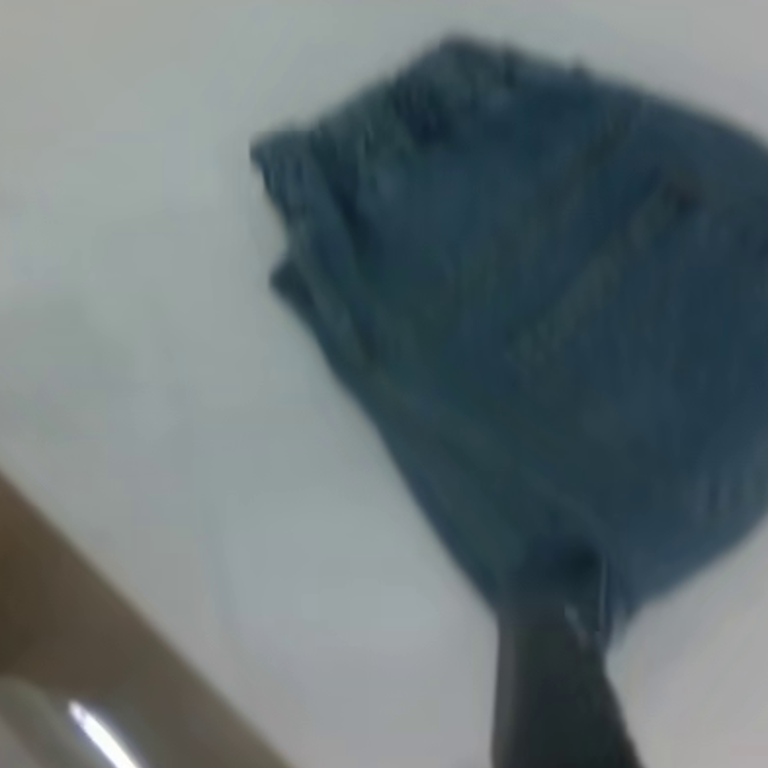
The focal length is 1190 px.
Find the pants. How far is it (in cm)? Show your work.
Location: (608, 313)
Edges: (427, 51), (766, 510)
Span in the image = sqrt((766 - 427)^2 + (510 - 51)^2) = 571 px
Actual span ≈ 27.2 cm
Depth = focal length * actual span / span in the image = 1190 * 27.2 / 571 = 56.7 cm
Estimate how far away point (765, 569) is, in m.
0.52
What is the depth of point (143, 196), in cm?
60.7
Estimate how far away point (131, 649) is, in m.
0.54
